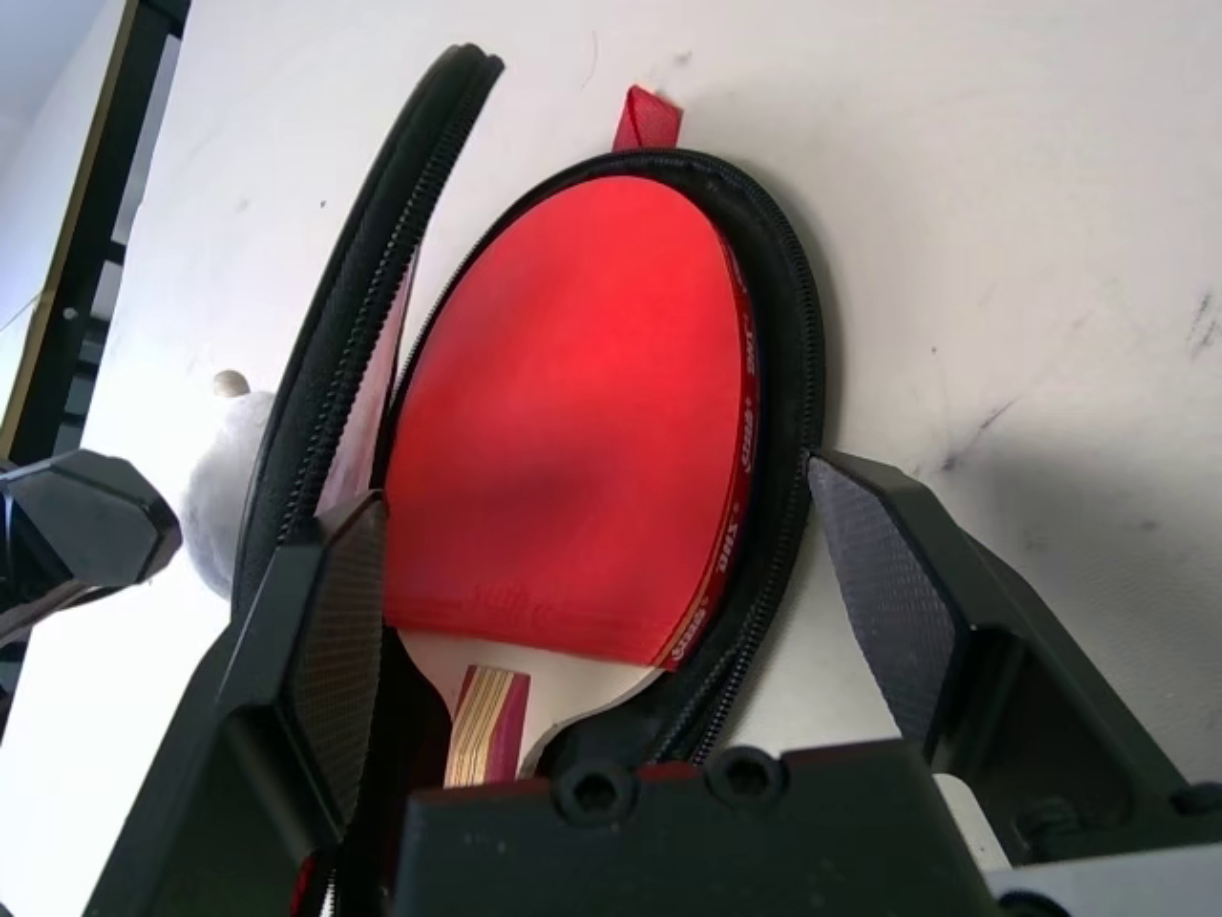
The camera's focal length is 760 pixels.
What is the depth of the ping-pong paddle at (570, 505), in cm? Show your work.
True span ≈ 16.9 cm
Opposite edges: (567, 722), (575, 186)
Span in the image = sqrt((575 - 567)^2 + (722 - 186)^2) = 536 px
Depth = focal length * true span / span in the image = 760 * 16.9 / 536 = 24.0 cm
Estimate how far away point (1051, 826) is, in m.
0.073
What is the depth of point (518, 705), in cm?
21.4
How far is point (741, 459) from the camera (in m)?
0.190
